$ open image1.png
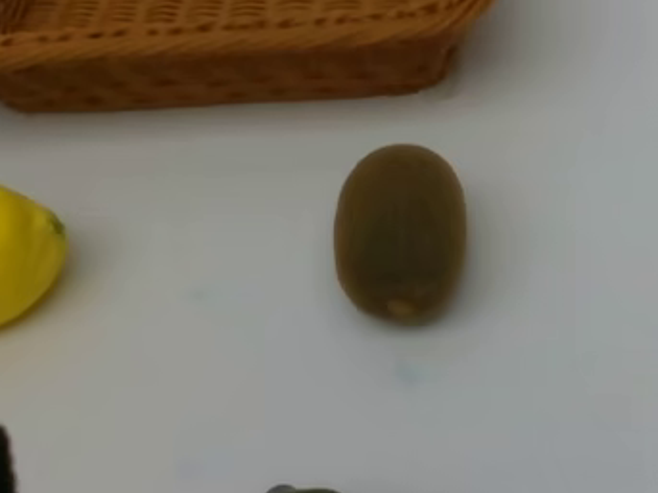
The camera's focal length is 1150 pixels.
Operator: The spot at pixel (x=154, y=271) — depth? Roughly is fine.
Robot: Maybe 20 inches.
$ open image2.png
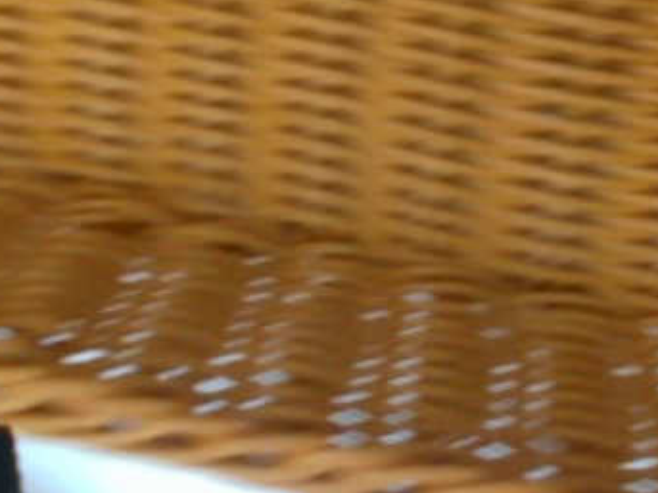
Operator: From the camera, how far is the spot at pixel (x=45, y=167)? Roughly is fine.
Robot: The depth is 10 inches.
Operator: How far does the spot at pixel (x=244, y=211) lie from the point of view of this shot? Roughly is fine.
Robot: Somewhere near 10 inches.
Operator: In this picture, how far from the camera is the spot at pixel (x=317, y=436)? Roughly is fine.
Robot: It's 8 inches away.
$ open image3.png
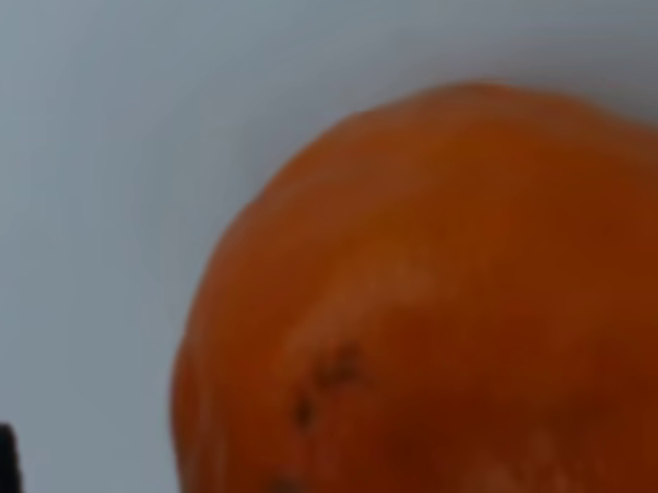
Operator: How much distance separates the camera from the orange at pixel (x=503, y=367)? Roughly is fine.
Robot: 4 inches or so.
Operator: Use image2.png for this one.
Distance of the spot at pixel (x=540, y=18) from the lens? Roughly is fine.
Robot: Depth: 9 inches.
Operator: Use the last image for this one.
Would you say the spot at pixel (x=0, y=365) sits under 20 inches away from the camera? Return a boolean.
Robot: True
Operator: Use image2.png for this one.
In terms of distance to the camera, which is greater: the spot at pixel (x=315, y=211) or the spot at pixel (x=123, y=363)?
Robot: The spot at pixel (x=315, y=211) is further.
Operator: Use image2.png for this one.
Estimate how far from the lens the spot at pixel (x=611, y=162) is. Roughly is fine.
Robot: 9 inches or so.
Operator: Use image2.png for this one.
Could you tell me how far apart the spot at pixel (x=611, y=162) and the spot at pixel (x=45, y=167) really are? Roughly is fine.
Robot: Around 5 inches, point to point.
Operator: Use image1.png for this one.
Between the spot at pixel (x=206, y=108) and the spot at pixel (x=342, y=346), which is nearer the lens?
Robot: Should be the spot at pixel (x=342, y=346).
